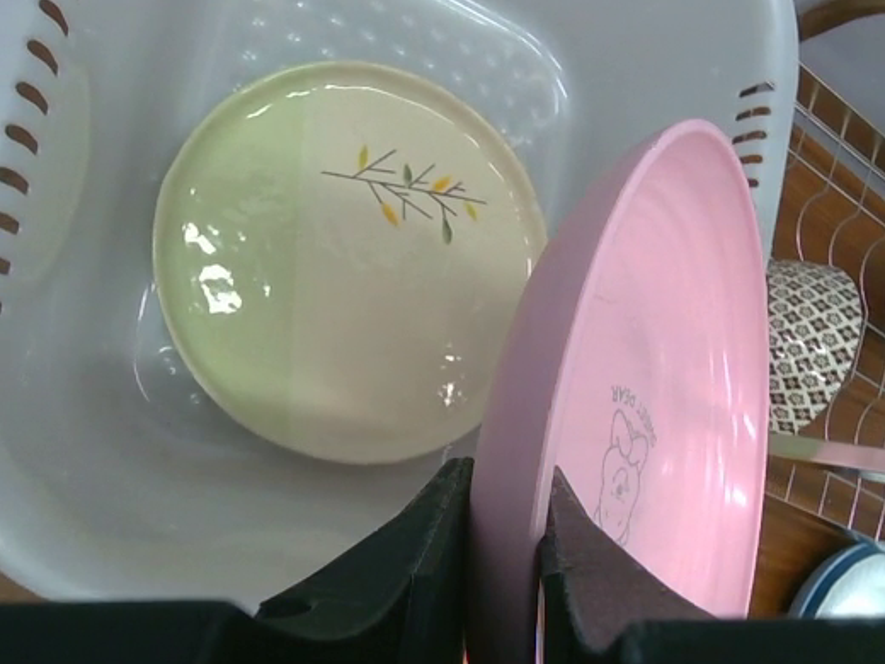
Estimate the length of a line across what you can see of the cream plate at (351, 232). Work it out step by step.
True size ≈ 20.5 cm
Edges: (271, 439), (405, 73)
Size in pixels = √((405 − 271)² + (439 − 73)²) = 390 px
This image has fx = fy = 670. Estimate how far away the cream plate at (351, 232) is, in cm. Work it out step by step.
Distance from the camera = focal length × true size / size in pixels = 670 × 20.5 / 390 = 35.2 cm
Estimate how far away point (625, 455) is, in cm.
20.1
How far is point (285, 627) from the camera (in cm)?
6.4
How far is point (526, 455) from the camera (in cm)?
10.8
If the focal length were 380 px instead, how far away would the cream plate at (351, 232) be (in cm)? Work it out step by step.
Distance from the camera = focal length × true size / size in pixels = 380 × 20.5 / 390 = 20.0 cm
